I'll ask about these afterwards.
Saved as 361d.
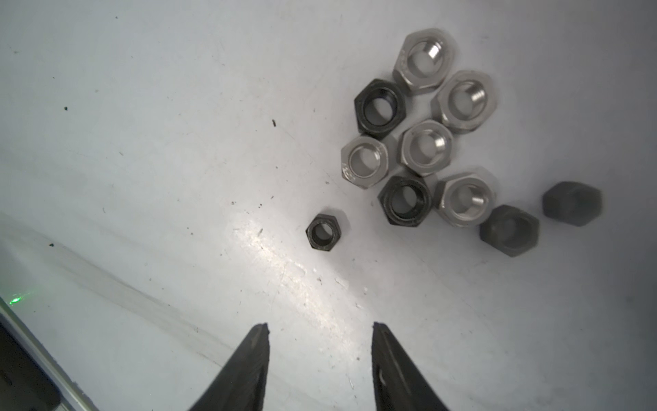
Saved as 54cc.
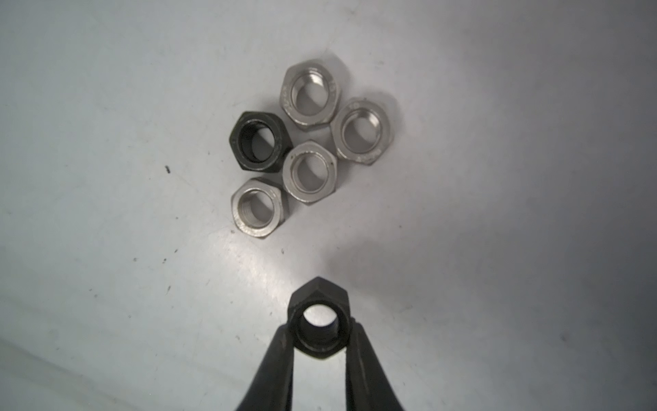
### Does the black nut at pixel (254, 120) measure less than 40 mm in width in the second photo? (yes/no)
yes

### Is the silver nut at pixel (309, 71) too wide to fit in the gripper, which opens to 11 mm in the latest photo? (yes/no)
yes

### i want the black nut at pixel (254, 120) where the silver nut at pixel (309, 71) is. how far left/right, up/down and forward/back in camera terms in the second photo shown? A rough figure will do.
right 22 mm; up 19 mm; forward 1 mm

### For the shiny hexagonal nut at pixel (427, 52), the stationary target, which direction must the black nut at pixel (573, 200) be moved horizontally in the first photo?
left

